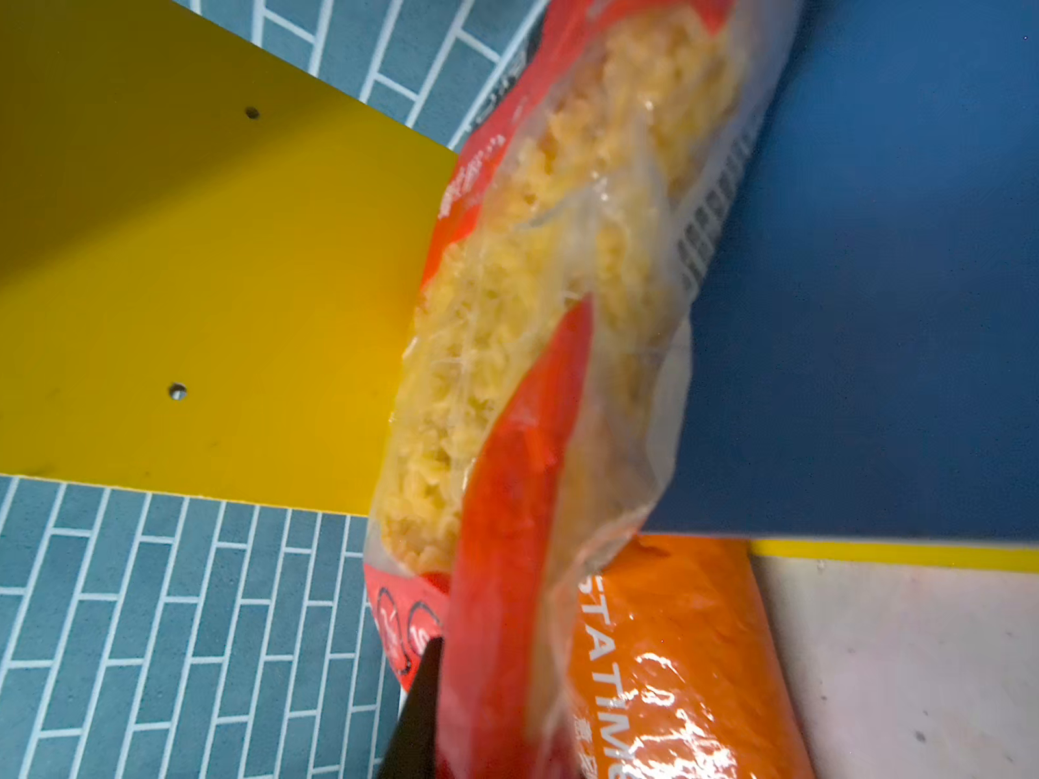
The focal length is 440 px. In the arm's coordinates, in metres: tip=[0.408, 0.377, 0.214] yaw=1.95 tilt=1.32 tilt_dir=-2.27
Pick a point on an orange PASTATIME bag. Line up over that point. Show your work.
Orange PASTATIME bag: pixel (683, 709)
Spot straight below the gripper: (898, 671)
Gap right in the image: about -0.063 m
Gap up in the image: about -0.012 m
Image right, in the arm's axes = (cos(yaw), sin(yaw)) = (cos(1.95), sin(1.95)) = (-0.370, 0.929)
Image up, in the arm's axes = (-sin(yaw), cos(yaw)) = (-0.929, -0.370)
Move = gap right * image right + gap up * image up = -0.063 * (-0.370, 0.929) + (-0.012) * (-0.929, -0.370) = (0.034, -0.054) m
Target = tip + move = (0.408, 0.377) + (0.034, -0.054) = (0.442, 0.323) m
Length of the move = sqrt(0.034^2 + (-0.054)^2) = 0.064 m
Lined up to begin with (within 0.02 m)? 0.064 >= 0.02, so no
